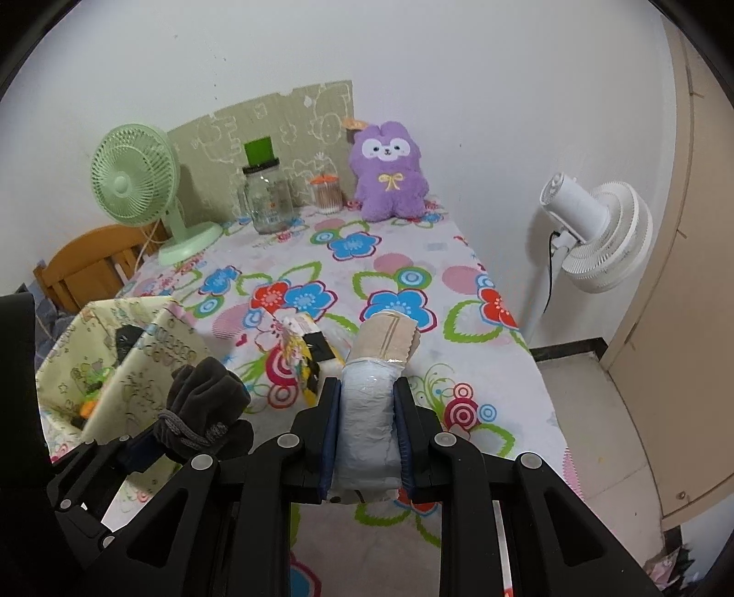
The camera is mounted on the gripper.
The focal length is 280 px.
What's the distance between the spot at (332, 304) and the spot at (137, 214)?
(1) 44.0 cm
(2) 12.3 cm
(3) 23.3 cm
(1) 44.0 cm
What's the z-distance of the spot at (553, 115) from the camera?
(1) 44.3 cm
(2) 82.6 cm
(1) 44.3 cm
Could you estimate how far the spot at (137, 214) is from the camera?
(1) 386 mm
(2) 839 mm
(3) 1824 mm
(1) 386 mm
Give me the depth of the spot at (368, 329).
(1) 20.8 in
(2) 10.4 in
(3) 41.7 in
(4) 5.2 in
(4) 5.2 in
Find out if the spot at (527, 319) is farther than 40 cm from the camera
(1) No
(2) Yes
(2) Yes
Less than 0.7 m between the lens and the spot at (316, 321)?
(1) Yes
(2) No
(1) Yes
